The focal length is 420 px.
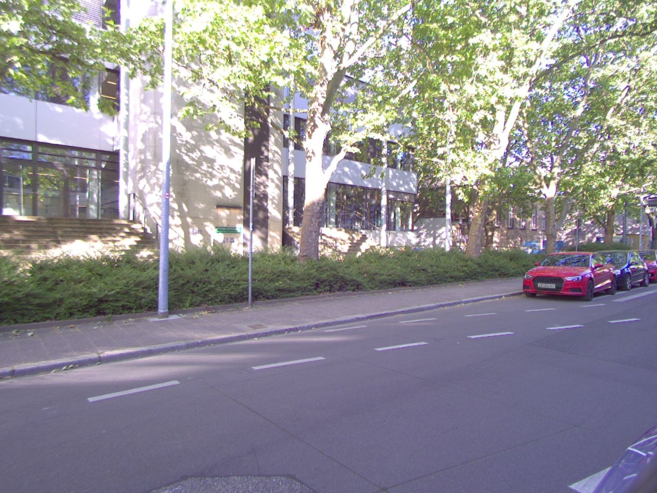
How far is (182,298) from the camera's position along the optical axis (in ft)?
28.2

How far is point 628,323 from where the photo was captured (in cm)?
840

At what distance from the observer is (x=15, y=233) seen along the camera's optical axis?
1232 cm

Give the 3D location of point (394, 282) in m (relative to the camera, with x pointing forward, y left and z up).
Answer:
(13.05, -2.03, -1.08)

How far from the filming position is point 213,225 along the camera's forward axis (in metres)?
17.4

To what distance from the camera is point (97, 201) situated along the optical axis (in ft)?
61.9

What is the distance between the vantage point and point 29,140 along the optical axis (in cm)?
1701

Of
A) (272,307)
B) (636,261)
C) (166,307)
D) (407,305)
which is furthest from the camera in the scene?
(636,261)

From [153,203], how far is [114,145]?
16.2 ft

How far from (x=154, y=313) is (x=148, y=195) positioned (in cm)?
967

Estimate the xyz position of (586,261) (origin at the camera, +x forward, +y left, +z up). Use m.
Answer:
(14.92, -8.92, -0.51)

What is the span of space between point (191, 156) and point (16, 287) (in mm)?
10857

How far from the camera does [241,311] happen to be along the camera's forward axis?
869cm

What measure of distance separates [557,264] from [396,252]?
510cm

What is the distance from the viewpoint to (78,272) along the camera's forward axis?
7644 millimetres

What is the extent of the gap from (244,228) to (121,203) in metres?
5.12

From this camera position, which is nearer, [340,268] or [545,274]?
[340,268]

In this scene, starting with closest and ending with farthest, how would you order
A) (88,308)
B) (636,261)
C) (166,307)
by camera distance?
(88,308) < (166,307) < (636,261)

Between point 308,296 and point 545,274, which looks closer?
point 308,296

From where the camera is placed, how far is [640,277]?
16.5m

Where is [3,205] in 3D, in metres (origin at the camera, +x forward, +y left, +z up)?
(18.91, 15.41, 1.87)

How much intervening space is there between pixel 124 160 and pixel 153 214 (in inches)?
89.8

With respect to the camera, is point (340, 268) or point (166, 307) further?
point (340, 268)
